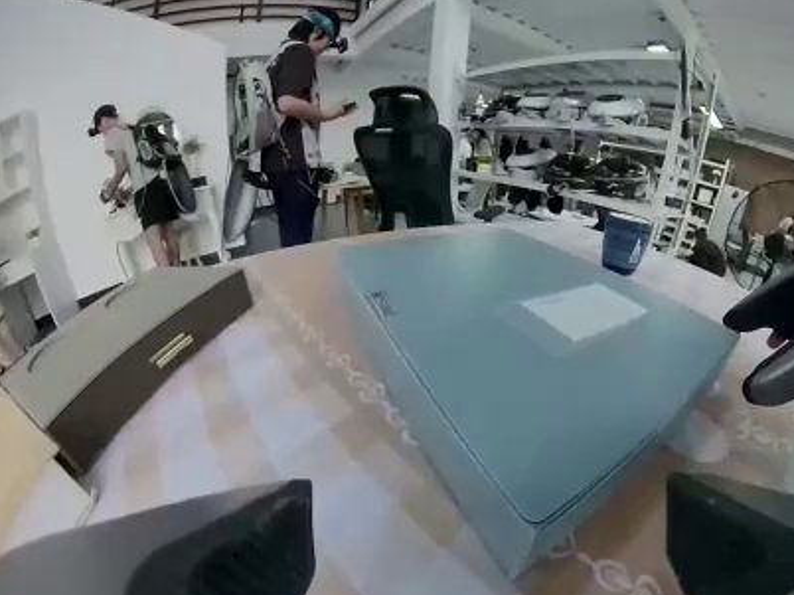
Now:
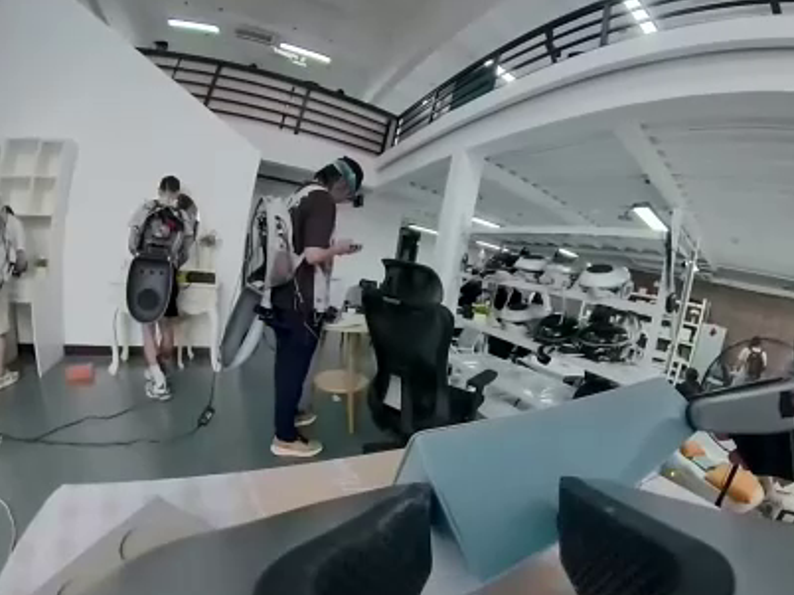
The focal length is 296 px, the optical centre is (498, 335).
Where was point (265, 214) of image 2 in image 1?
[243, 81]
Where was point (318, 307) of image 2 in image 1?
[311, 163]
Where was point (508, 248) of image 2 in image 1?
[509, 91]
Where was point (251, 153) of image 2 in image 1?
[217, 49]
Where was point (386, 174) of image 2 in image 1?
[365, 40]
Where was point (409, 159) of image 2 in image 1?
[389, 16]
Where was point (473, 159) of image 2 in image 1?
[460, 1]
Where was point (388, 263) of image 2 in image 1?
[375, 94]
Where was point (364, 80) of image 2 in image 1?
out of view
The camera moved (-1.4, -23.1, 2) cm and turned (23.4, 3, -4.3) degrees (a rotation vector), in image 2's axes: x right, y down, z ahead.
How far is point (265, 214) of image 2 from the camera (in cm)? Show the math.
Match in image 1: (243, 81)
Lens distortion: too large to triangulate
Depth ~ 114.0 cm
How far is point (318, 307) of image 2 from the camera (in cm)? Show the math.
Match in image 1: (311, 163)
Lens distortion: too large to triangulate
Depth ~ 137.4 cm
